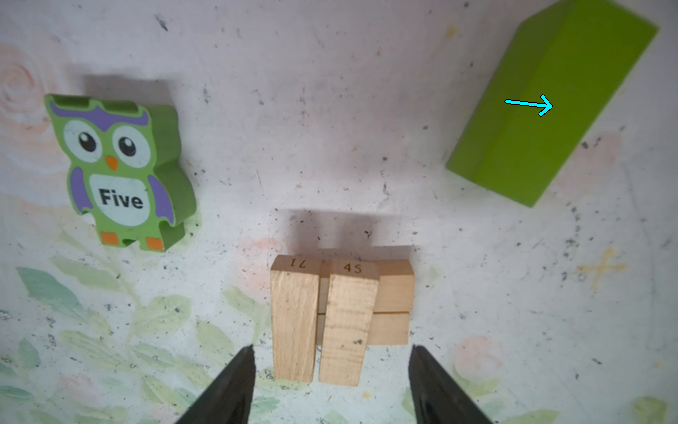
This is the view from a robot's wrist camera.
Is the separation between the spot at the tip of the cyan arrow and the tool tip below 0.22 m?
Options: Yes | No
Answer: Yes
